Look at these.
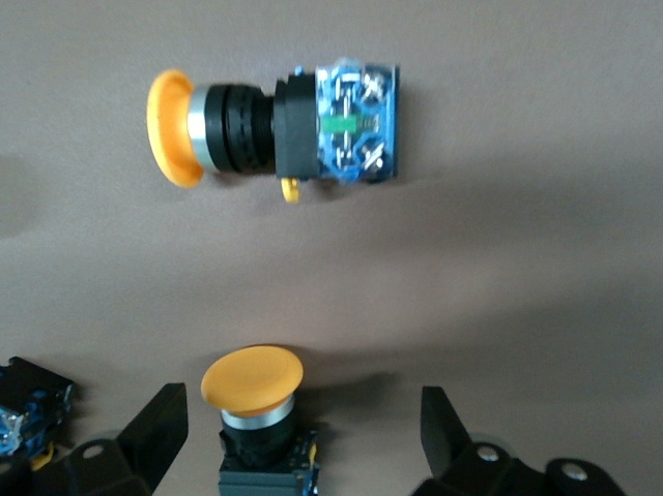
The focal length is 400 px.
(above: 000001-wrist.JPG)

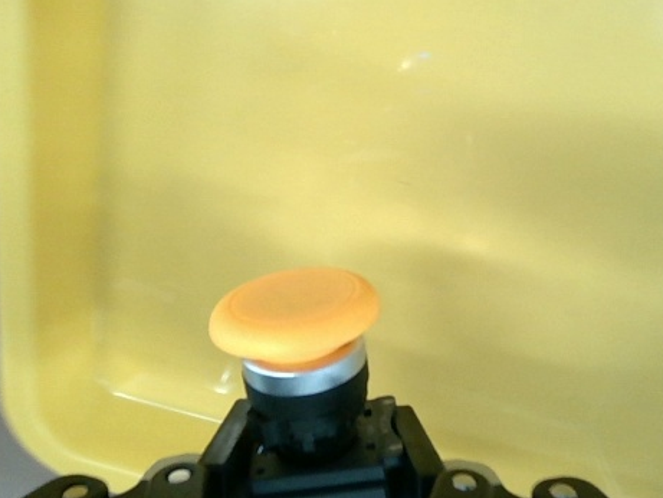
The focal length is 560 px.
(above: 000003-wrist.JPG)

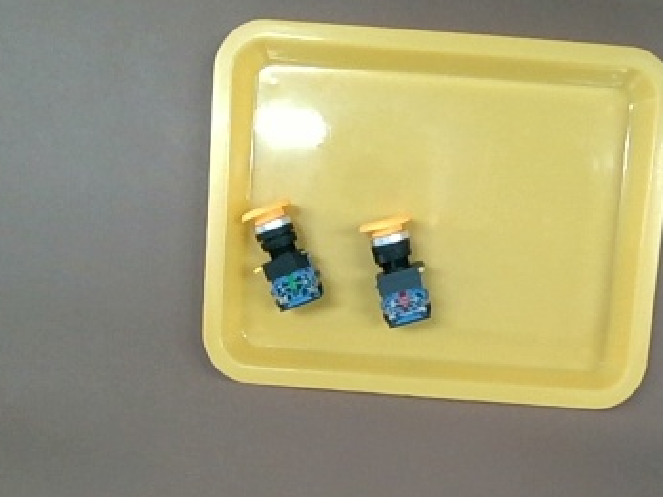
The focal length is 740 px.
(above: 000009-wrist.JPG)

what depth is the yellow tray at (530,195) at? 22.1 in
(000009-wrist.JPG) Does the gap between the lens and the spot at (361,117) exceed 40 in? no
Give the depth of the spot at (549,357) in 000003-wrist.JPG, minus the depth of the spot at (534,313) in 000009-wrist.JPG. -13.8 in
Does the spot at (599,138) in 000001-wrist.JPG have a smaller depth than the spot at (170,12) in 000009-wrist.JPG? yes
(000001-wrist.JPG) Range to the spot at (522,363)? 6.2 in
